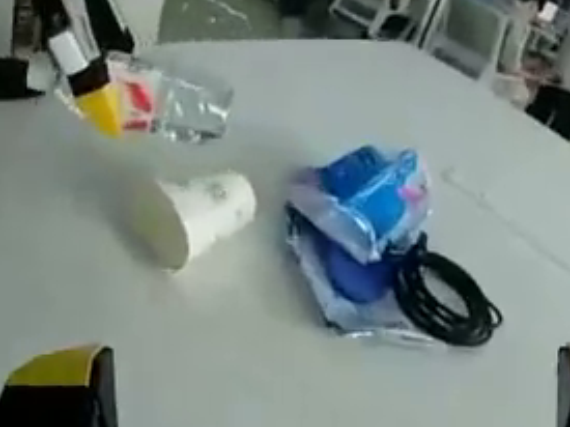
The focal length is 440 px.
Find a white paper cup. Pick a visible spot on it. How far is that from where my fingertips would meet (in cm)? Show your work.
Where the fingertips would meet: at (370, 343), depth ≈ 12.8 cm
White paper cup: at (183, 218), depth ≈ 28.4 cm
Ahead = object depth − fingertip depth = 28.4 − 12.8 = 15.6 cm
Right of the fingertips ≈ -11.3 cm
Down from the fingertips ≈ -1.9 cm
Straight-line distance = √(ahead² + right² + down²) = √(15.6² + (-11.3)² + (-1.9)²) = 19.4 cm
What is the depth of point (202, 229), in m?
0.298
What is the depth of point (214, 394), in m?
0.240
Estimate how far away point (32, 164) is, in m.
0.338
